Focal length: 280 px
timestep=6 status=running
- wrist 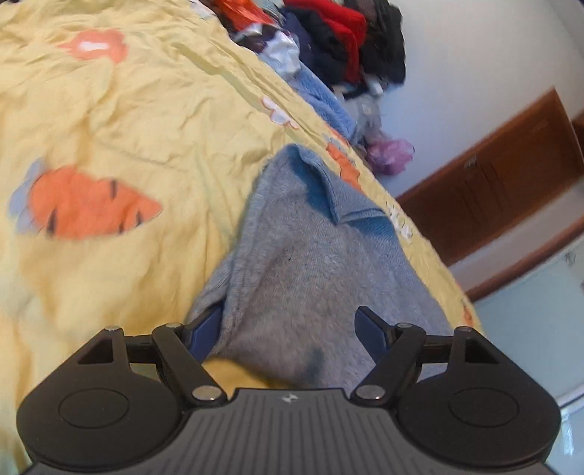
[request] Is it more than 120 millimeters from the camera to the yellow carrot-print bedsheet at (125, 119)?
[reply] Yes
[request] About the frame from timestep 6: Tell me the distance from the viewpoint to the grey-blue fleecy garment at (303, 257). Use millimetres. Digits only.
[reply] 226
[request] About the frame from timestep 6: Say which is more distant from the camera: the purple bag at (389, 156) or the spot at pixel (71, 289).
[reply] purple bag at (389, 156)
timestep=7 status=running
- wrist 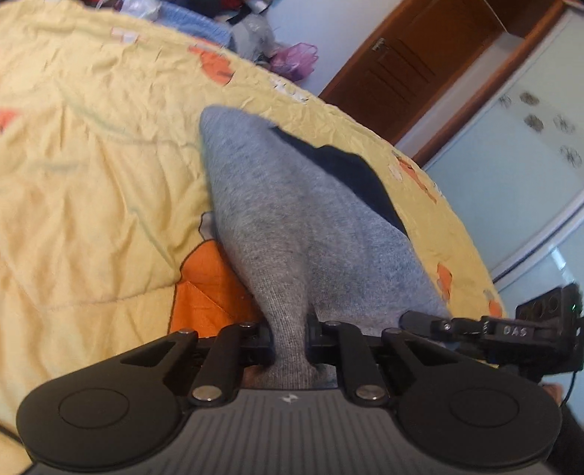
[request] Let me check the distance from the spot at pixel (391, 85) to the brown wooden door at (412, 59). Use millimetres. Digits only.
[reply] 327
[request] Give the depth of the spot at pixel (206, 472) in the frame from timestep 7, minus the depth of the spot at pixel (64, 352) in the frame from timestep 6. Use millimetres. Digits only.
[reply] -49
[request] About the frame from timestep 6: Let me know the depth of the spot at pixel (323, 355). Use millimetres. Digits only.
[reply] 173
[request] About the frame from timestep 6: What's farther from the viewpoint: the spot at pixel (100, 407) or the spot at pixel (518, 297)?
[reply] spot at pixel (518, 297)
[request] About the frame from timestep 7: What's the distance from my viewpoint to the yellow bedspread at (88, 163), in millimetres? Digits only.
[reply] 155
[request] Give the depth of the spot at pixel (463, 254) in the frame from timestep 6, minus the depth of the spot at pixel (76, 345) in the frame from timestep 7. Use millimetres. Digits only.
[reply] 2276
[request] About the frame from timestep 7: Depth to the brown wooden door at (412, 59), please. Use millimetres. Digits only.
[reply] 1915
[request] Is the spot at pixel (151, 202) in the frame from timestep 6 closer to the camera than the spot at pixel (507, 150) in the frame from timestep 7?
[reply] Yes
